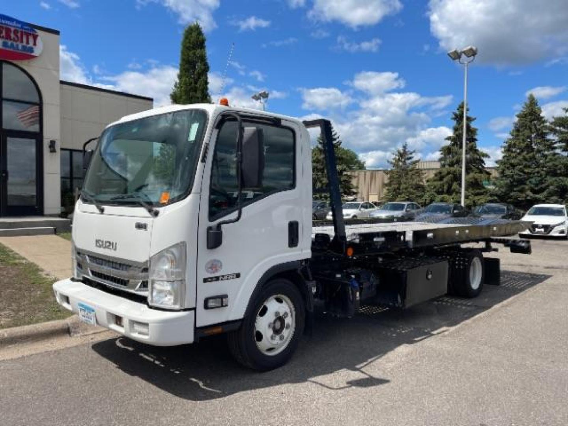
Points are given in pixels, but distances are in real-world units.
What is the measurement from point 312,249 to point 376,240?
916mm

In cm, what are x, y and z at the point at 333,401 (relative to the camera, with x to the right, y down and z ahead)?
(42, 158, 386)

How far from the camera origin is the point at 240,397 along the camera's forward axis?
3914 mm

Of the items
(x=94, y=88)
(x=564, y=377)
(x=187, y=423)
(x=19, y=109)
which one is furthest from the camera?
(x=94, y=88)

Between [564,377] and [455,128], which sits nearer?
[564,377]

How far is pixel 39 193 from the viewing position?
15898 mm

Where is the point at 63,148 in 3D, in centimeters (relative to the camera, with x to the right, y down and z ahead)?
(-873, -255, 1819)

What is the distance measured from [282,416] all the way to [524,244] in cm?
766

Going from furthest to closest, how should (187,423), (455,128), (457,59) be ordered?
(455,128) → (457,59) → (187,423)

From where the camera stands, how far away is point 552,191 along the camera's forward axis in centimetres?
3047

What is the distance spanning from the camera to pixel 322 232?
585 cm

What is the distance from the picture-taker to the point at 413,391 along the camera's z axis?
4.06 m

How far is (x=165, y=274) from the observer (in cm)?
370

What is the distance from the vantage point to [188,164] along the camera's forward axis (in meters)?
3.81

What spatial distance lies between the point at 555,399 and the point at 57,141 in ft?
54.0

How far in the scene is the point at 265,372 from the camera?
445 cm

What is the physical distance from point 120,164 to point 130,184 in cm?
39

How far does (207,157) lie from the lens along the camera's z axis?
3.84 m

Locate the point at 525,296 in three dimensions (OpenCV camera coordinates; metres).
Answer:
(4.35, 1.50, 8.30)

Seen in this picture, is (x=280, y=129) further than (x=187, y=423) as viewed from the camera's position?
Yes

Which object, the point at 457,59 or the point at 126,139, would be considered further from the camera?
the point at 457,59

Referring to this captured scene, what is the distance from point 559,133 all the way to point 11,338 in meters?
34.8

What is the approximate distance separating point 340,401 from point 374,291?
2.35 metres
